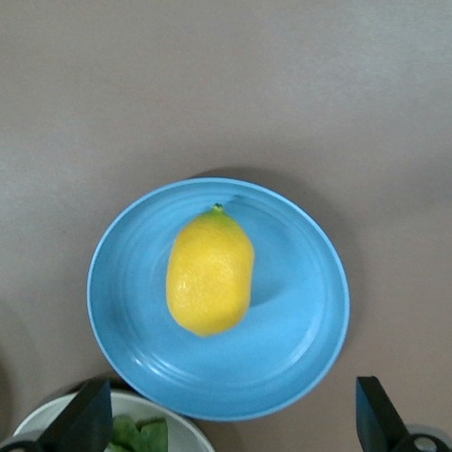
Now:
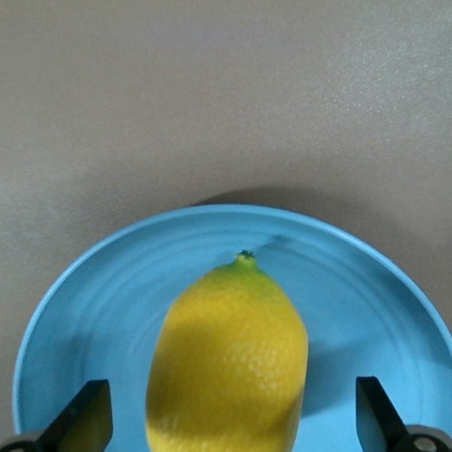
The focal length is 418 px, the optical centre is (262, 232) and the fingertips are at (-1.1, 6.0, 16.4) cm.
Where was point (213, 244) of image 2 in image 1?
[199, 201]
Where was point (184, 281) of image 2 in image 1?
[184, 223]
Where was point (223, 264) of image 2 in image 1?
[205, 211]
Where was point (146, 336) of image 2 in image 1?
[163, 257]
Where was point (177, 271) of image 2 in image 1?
[179, 218]
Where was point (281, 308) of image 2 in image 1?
[237, 232]
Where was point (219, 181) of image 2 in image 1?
[201, 164]
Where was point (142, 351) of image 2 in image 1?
[160, 268]
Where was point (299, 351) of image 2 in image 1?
[248, 254]
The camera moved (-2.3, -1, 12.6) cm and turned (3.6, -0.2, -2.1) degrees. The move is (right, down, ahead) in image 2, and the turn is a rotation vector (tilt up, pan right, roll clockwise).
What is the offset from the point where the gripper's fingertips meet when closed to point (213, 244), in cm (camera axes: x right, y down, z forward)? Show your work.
Same point in image 1: (199, 201)
Lens distortion: small
With the camera's turn undone = (199, 201) rotated by (-3.6, 0.2, 2.1) degrees = (201, 225)
Parallax in y = 225 - 244 = -19 px
Pixels from centre = 225 - 232 = -7 px
Depth = (focal length * move down - pixels from centre * move ahead) / parallax = (418 * (-1) - (-7) * 12.6) / (-19) = (-418 - (-88.2)) / (-19) = -329.8 / (-19) = 17.4 cm
Right of the camera = (x - centre x) * depth / focal length = (213 - 262) * 17.4 / 418 = -2.0 cm
Down from the camera = (y - centre y) * depth / focal length = (244 - 232) * 17.4 / 418 = 0.5 cm
From the fingertips = (right, down, depth) - fingertips = (-2.0, 0.5, 17.4) - (-1.1, 6.0, 16.4) = (-0.9, -5.5, 1.0) cm
Between the fingers? no
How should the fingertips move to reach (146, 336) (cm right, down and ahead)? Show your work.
Same point in image 1: (163, 257)
Lens distortion: small
With the camera's turn undone = (163, 257) rotated by (-3.6, 0.2, 2.1) degrees = (163, 280)
Parallax in y = 280 - 336 = -56 px
Pixels from centre = 280 - 232 = 48 px
Depth = (focal length * move down - pixels from centre * move ahead) / parallax = (418 * (-1) - 48 * 12.6) / (-56) = (-418 - 604.8) / (-56) = -1022.8 / (-56) = 18.3 cm
Right of the camera = (x - centre x) * depth / focal length = (146 - 262) * 18.3 / 418 = -5.1 cm
Down from the camera = (y - centre y) * depth / focal length = (336 - 232) * 18.3 / 418 = 4.6 cm
From the fingertips = (right, down, depth) - fingertips = (-5.1, 4.6, 18.3) - (-1.1, 6.0, 16.4) = (-4.0, -1.4, 1.9) cm
Between the fingers? no
